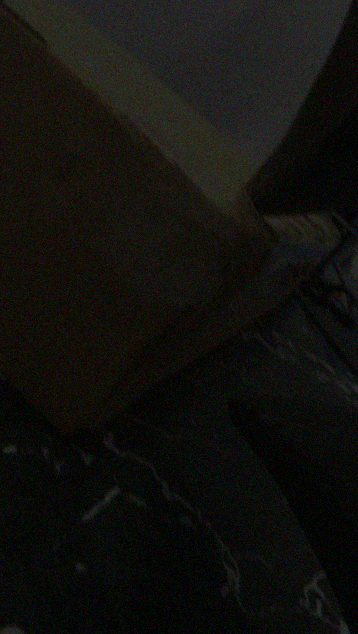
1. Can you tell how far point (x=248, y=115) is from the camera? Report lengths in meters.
0.822 meters.
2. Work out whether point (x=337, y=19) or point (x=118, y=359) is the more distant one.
Point (x=337, y=19) is the farther one.
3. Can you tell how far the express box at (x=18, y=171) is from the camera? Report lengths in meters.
0.121 meters.
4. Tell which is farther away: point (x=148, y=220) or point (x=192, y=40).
Point (x=192, y=40) is further.
